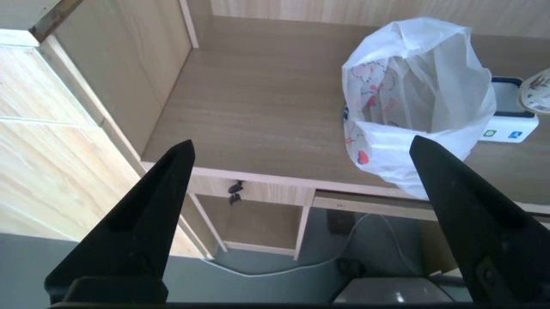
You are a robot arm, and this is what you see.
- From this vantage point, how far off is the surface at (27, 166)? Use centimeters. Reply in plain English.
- The camera sees the surface at (27, 166) at a depth of 54.7 centimeters.
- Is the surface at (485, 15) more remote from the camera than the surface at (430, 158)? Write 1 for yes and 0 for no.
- 1
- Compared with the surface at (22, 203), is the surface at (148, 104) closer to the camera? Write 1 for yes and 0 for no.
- 1
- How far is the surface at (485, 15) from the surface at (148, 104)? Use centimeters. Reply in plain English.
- The surface at (148, 104) lies at a distance from the surface at (485, 15) of about 79.3 centimeters.
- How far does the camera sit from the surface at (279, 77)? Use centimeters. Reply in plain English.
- The image puts the surface at (279, 77) at a depth of 62.9 centimeters.
